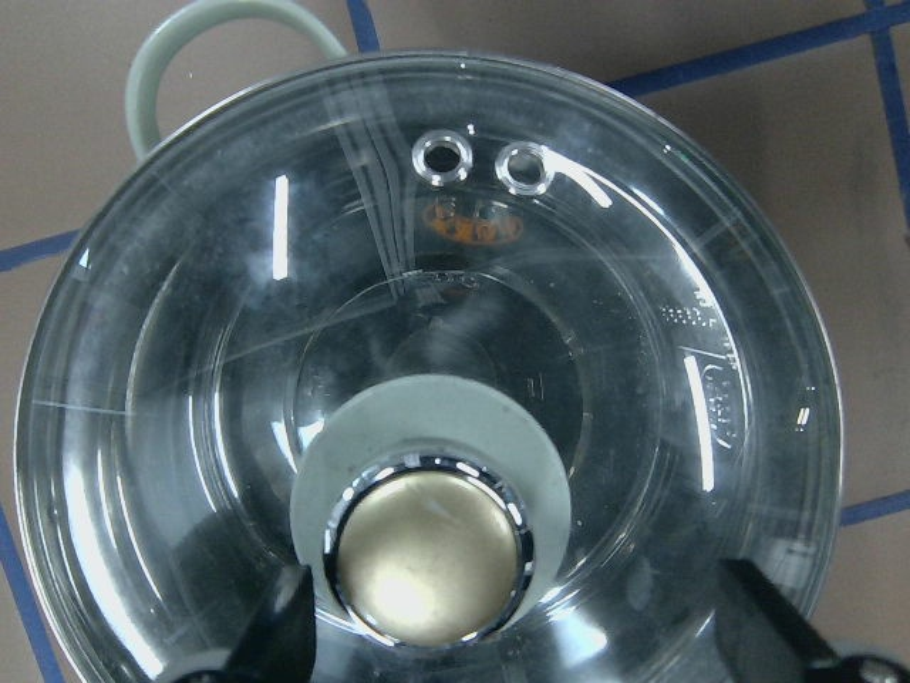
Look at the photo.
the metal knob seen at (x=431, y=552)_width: 3.9 centimetres
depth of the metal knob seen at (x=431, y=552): 13.8 centimetres
